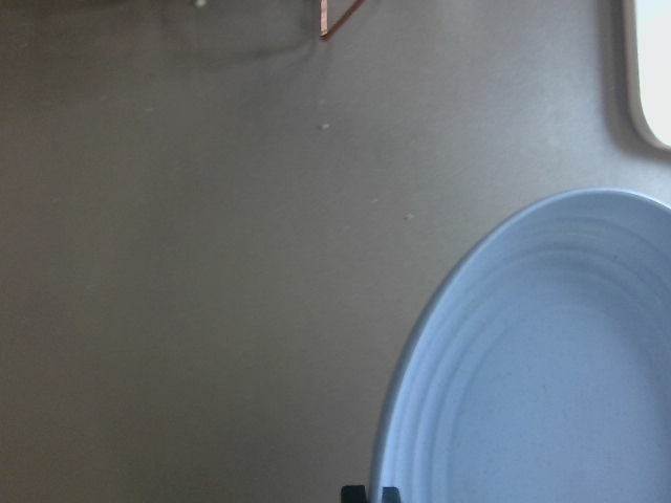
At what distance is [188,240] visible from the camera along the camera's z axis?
212mm

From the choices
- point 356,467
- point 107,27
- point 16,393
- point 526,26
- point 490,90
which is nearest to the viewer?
point 16,393

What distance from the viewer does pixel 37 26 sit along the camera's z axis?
19.3cm

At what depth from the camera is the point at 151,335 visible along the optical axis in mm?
202

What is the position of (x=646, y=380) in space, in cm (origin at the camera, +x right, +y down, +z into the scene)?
(13.7, 5.6, 21.4)

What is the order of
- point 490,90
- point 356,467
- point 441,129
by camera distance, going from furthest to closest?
point 490,90 → point 441,129 → point 356,467

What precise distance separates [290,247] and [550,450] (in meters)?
0.140

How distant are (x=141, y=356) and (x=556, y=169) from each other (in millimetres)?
276

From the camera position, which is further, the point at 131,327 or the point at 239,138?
the point at 239,138

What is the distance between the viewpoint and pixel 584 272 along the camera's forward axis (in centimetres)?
19.8

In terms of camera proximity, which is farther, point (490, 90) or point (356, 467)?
point (490, 90)

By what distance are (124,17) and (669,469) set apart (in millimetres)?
311

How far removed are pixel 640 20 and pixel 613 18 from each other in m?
0.028

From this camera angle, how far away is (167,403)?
0.202 m

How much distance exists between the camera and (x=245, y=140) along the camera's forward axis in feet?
0.750

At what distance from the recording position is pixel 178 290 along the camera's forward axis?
8.21 inches

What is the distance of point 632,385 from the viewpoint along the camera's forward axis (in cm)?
21.1

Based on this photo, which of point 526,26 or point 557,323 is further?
point 526,26

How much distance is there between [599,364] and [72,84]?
246 mm

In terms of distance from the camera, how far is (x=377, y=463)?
0.487ft

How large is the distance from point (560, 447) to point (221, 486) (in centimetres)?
14.1

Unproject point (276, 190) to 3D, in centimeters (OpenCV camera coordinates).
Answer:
(-2.9, -3.1, 23.3)

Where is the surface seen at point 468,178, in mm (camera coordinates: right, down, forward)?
(78, -45, 288)
